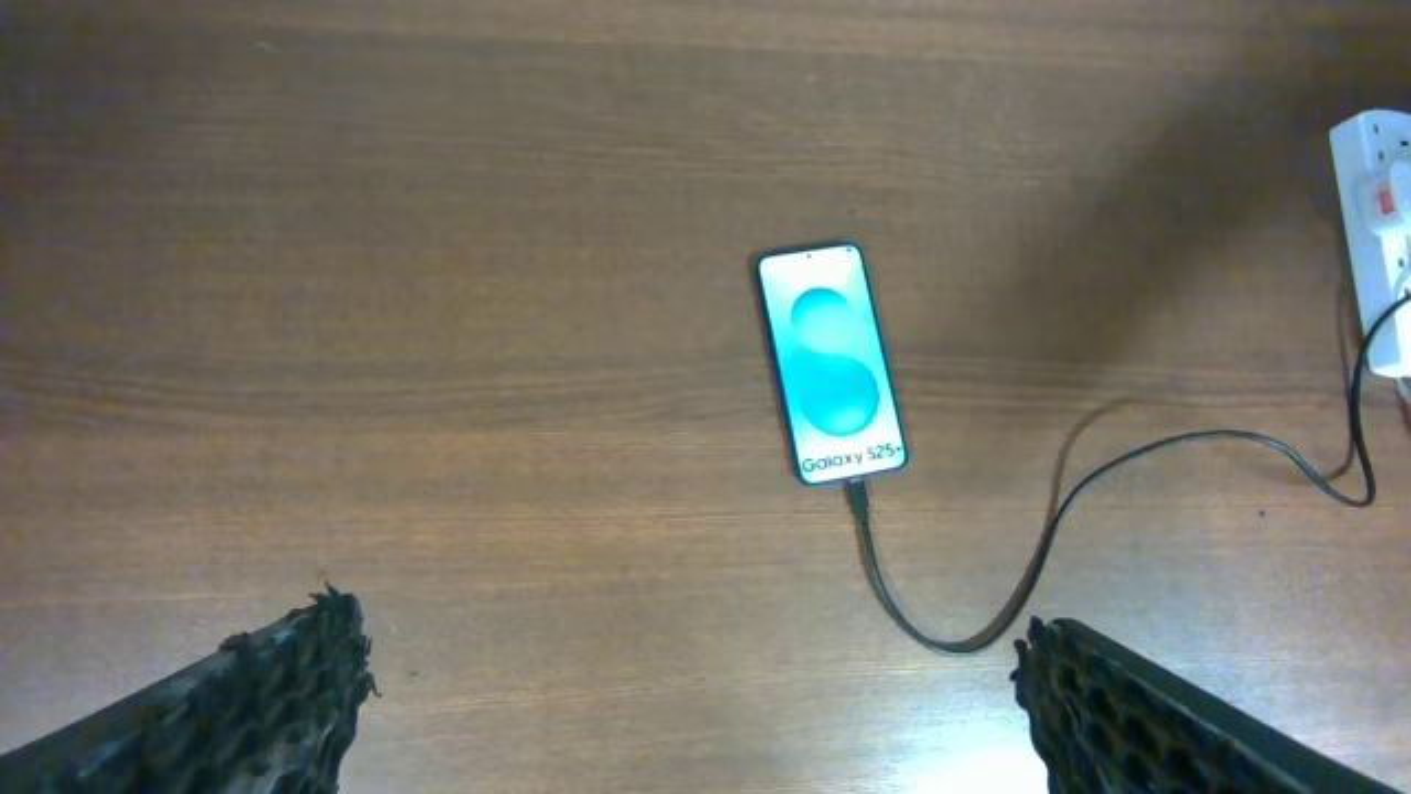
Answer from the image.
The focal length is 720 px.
Judging from the image, the phone is about sixteen centimetres long.
